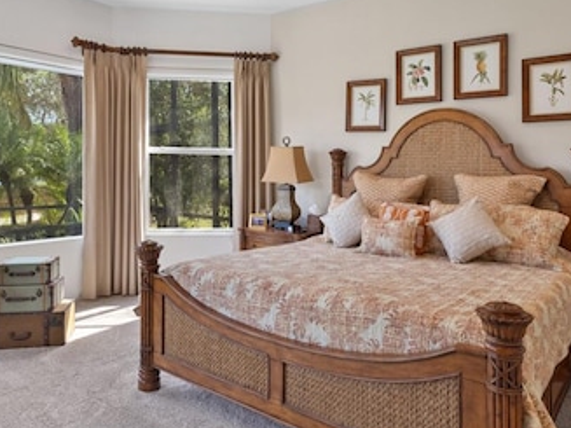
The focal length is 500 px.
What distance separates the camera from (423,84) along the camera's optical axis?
155 inches

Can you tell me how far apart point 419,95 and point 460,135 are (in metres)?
0.49

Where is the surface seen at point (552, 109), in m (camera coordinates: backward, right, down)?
(-3.38, 1.80, -0.72)

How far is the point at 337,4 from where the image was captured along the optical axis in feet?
14.4

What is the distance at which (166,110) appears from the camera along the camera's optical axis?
489cm

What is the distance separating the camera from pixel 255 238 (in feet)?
14.4

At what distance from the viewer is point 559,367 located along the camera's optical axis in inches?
97.4

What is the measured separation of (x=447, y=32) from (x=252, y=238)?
7.59ft

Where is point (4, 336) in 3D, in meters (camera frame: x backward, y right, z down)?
(-3.37, -1.90, 0.81)

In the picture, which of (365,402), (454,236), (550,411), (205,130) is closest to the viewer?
(365,402)

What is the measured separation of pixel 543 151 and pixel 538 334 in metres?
1.90

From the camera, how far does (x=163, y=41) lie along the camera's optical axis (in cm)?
471

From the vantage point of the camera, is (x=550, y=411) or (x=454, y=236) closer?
(x=550, y=411)

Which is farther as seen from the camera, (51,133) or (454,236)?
(51,133)

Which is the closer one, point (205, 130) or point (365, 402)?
point (365, 402)

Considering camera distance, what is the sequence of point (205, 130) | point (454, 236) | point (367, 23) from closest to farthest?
point (454, 236), point (367, 23), point (205, 130)

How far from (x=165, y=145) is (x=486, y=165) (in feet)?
9.72

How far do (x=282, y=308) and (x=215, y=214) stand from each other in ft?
9.57

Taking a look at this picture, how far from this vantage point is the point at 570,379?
2797 millimetres

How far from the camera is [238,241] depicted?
186 inches

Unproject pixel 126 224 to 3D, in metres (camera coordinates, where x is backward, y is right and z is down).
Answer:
(-4.66, -1.49, 0.09)

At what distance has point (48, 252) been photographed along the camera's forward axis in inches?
172

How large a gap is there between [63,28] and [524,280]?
4.13m
